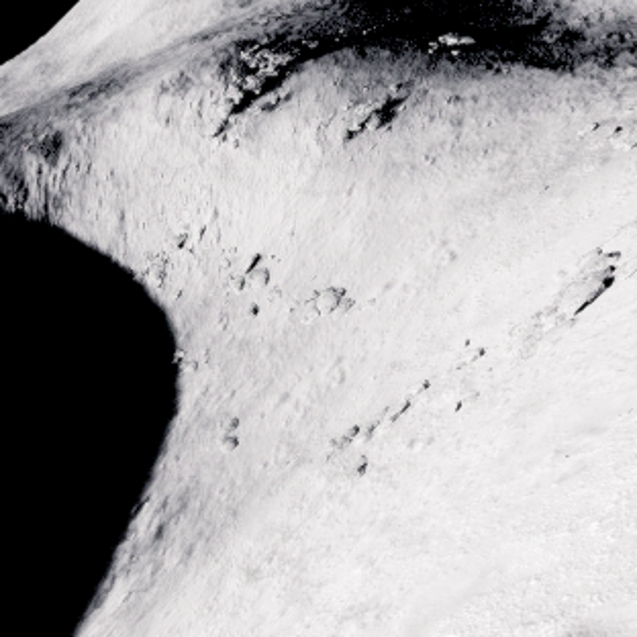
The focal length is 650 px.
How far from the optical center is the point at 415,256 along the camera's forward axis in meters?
37.5

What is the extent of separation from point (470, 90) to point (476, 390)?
3648cm

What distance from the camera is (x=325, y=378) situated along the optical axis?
32.5 meters

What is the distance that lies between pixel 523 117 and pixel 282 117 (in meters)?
20.1

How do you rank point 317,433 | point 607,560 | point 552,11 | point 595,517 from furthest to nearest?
point 552,11, point 317,433, point 595,517, point 607,560

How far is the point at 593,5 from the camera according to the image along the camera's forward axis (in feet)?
202

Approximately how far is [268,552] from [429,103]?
39.9 meters

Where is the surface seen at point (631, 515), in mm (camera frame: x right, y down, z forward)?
(2864, 1888, 6490)

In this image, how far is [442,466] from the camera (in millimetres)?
14952

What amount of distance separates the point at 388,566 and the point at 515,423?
4.26 metres

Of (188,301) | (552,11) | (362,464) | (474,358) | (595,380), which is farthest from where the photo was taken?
(552,11)

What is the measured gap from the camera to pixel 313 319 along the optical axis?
39.2 metres

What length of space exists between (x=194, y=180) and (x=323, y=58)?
576 inches

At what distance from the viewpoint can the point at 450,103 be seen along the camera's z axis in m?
51.0

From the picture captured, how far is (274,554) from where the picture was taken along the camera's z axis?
61.8 ft

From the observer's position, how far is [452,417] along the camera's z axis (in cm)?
1869

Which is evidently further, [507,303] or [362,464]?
[507,303]

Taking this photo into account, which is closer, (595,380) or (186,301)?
(595,380)

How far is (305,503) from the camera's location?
21428 mm

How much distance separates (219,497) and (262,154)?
3495 cm

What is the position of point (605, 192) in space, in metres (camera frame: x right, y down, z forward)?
(10.34, -4.28, 28.29)

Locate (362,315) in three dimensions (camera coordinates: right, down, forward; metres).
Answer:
(2.06, 0.08, 35.96)

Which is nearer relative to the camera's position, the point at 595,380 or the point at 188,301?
the point at 595,380
